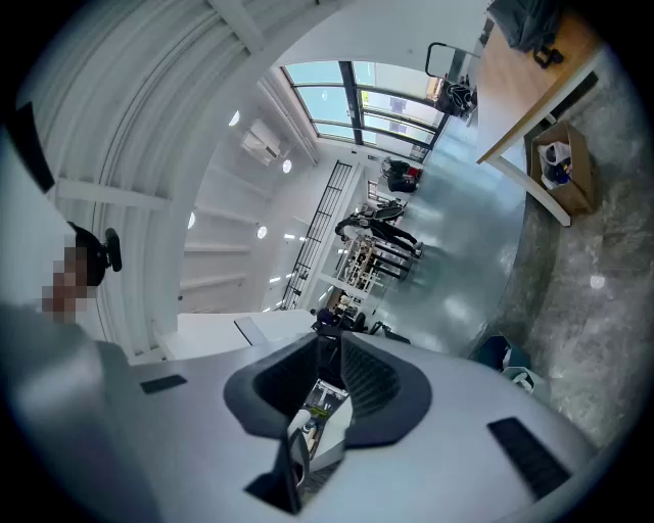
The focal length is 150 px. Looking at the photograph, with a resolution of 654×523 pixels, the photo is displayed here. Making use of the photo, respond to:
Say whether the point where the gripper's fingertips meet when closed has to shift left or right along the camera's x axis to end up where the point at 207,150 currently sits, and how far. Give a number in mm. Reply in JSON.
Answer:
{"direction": "left", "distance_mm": 1213}

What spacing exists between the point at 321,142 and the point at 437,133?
4.68 metres

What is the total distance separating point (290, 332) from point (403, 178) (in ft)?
20.18

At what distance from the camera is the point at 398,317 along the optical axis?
218.9cm

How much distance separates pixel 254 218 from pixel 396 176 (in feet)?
21.59

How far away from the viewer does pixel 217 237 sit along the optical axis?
565.5 centimetres

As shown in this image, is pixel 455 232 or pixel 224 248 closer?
pixel 455 232

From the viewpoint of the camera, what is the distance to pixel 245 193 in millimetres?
5927

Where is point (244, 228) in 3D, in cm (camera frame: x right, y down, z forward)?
(-401.8, -143.1, 685.1)

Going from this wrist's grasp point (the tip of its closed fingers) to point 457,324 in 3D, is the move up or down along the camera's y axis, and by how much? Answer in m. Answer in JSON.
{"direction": "down", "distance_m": 0.444}

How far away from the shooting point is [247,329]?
1638mm

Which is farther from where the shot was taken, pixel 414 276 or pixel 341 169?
pixel 341 169

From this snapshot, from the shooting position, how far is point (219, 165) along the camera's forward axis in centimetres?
425.2

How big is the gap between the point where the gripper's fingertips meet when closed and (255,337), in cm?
197.6

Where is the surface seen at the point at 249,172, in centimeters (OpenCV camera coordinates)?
(-324.9, -357.1, 553.2)

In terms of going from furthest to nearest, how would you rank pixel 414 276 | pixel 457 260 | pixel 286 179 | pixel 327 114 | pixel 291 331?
pixel 286 179 → pixel 327 114 → pixel 291 331 → pixel 414 276 → pixel 457 260

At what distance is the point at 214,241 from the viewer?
18.298 ft

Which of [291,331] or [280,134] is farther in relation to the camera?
[280,134]

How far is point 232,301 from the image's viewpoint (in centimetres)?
754.0

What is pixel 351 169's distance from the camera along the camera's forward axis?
22.157 ft

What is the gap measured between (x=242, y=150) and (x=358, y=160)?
191.55 inches

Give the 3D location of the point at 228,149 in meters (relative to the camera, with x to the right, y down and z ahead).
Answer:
(-3.502, -3.812, 4.203)

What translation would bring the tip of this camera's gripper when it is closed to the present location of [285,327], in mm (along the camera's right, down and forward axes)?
(-1100, 1764, 3646)

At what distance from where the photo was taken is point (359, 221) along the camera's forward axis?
2.49 meters

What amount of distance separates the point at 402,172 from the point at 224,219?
723.4 centimetres

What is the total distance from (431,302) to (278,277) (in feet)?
26.56

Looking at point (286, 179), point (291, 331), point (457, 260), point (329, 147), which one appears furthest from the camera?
point (286, 179)
